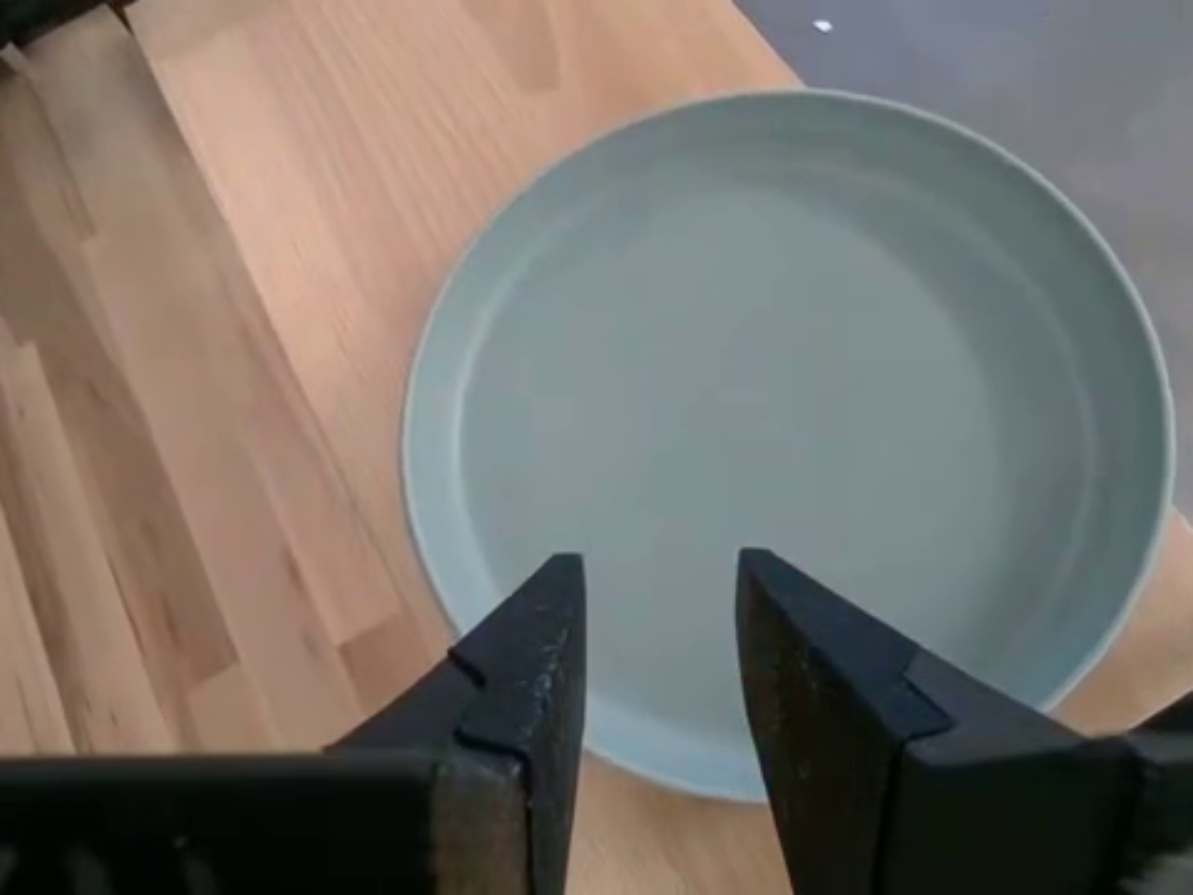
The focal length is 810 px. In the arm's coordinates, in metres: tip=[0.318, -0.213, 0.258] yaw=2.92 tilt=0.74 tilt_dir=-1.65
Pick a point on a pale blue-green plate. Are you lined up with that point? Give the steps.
Pale blue-green plate: at (796, 396)
Where the gripper would land if lowered straight down: (679, 669)
Error right in the picture ~ 0.035 m
Error up in the picture ~ 0.072 m
Picture right, in the arm's axes = (cos(yaw), sin(yaw)) = (cos(2.92), sin(2.92)) = (-0.976, 0.220)
Picture up, in the arm's axes = (-sin(yaw), cos(yaw)) = (-0.220, -0.976)
Move = error right * picture right + error up * picture up = 0.035 * (-0.976, 0.220) + 0.072 * (-0.220, -0.976) = (-0.050, -0.063) m
New position = tip + move = (0.318, -0.213) + (-0.050, -0.063) = (0.268, -0.276) m
Length of the move = sqrt((-0.050)**2 + (-0.063)**2) = 0.080 m
Lined up (within 0.02 m)? 0.080 >= 0.02, so no
